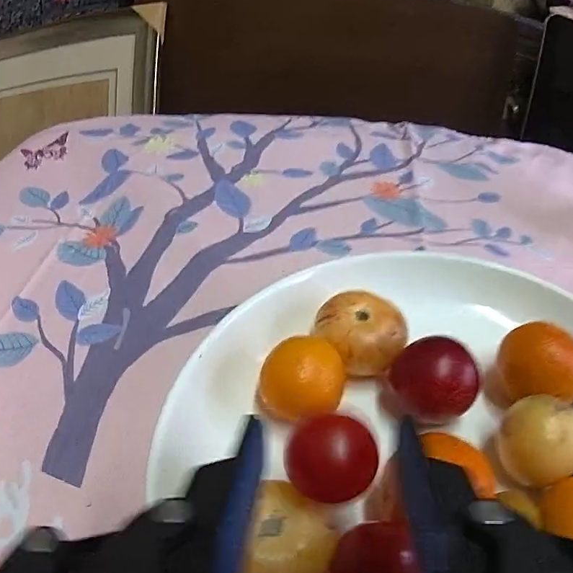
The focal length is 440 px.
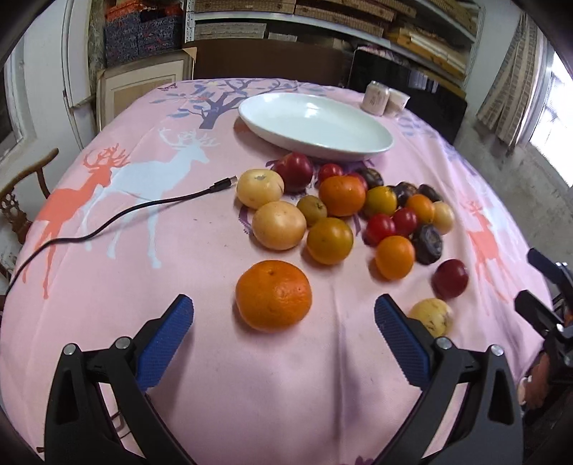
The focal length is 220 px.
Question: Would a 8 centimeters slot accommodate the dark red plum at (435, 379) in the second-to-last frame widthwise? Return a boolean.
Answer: true

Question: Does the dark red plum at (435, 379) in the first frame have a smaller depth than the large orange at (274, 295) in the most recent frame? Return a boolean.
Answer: false

